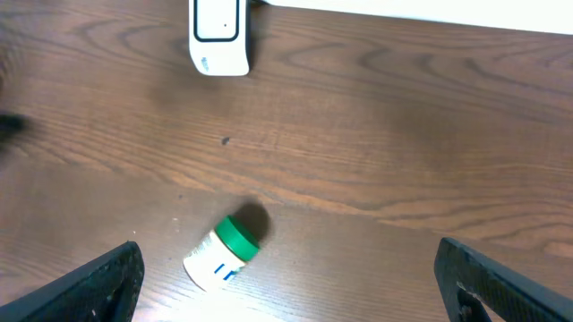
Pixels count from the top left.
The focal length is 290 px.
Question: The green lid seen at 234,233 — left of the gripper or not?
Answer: yes

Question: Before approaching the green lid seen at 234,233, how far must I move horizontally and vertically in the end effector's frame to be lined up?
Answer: left 2.6 in, down 6.8 in

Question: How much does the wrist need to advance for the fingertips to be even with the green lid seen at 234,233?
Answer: 9.1 in

